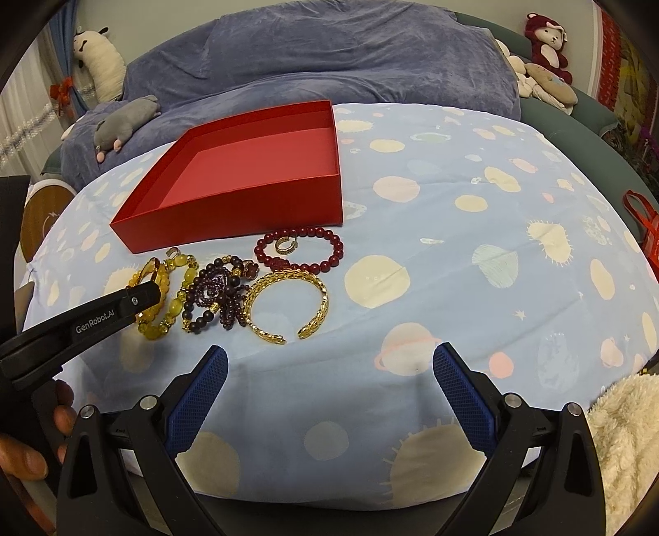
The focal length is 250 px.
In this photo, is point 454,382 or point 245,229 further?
point 245,229

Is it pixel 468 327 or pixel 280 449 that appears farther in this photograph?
pixel 468 327

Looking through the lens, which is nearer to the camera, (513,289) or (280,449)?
(280,449)

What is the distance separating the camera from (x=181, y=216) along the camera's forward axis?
0.634 feet

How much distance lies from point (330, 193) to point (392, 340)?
4.53 inches

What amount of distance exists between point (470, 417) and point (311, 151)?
1.072 feet

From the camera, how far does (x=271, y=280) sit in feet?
0.615

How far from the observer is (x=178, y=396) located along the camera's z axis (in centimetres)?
7.0

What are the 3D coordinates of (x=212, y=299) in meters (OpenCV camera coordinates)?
(-0.089, 0.017, 0.178)

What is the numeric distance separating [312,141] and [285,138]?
0.164ft

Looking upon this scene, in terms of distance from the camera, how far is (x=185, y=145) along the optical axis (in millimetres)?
324

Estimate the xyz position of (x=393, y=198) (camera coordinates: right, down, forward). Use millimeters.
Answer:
(60, -76, 233)

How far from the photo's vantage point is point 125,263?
0.722 feet

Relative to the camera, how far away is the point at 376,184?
25.0cm

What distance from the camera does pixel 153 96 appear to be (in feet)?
2.941

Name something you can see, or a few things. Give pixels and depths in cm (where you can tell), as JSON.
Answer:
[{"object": "empty red box", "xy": [247, 173], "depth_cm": 28.7}, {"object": "thin gold bangle", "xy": [156, 263]}, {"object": "red bead bracelet", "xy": [301, 252]}, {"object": "white fluffy throw", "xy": [618, 433]}, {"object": "gold cuff", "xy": [288, 305], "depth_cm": 17.5}]

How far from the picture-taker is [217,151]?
350 millimetres

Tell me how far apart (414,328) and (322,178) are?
122mm
